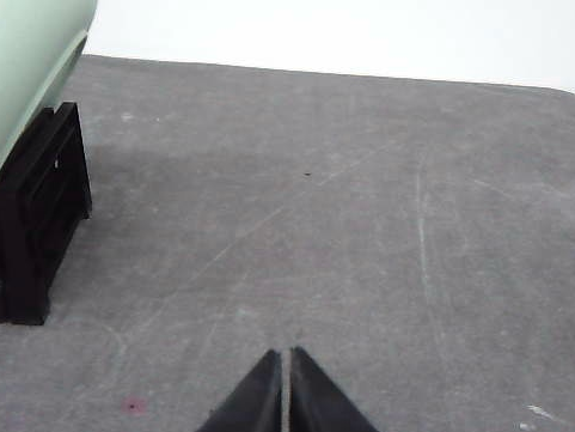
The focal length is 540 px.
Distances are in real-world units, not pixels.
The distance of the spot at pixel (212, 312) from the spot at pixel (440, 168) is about 28 cm.
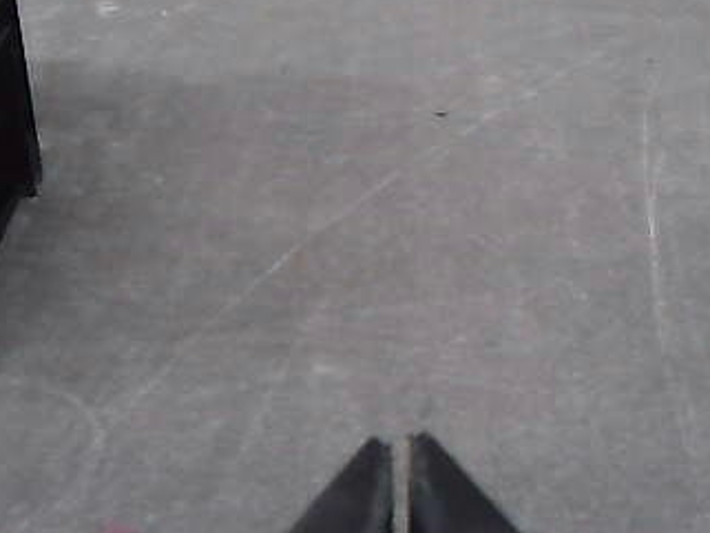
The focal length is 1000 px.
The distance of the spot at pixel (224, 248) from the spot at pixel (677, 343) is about 16 cm.
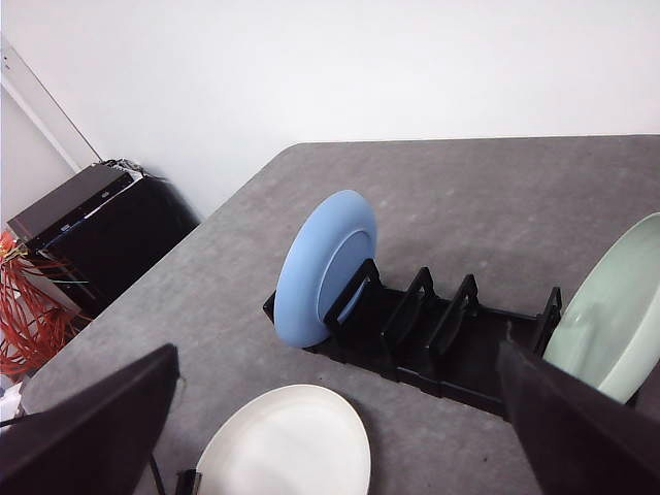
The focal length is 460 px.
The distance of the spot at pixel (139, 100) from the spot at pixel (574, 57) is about 120 cm.
